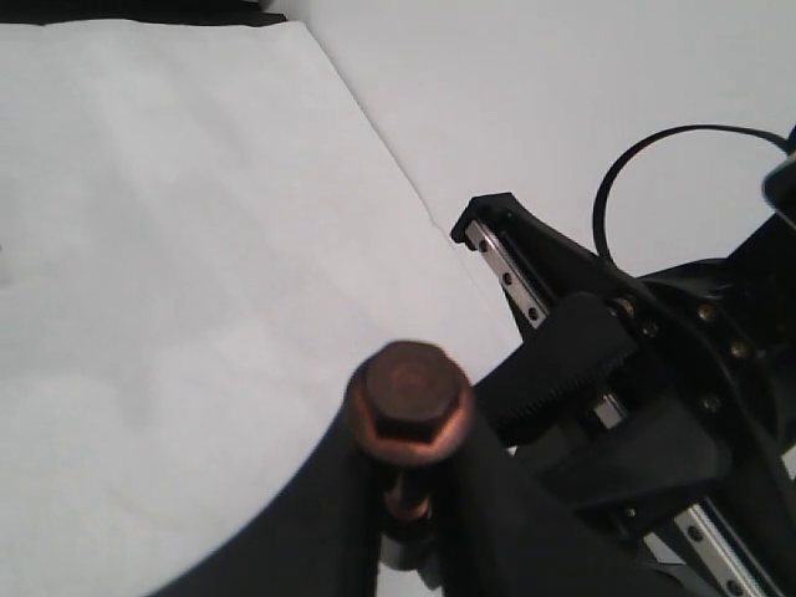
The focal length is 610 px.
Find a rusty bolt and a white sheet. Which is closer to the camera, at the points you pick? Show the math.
Rusty bolt: pixel (411, 401), depth ~ 8.1 cm
White sheet: pixel (217, 239), depth ~ 53.6 cm
Depths: 8.1 < 53.6
Closer to the camera: rusty bolt
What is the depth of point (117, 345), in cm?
42.9
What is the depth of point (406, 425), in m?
0.079
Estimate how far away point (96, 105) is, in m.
0.511
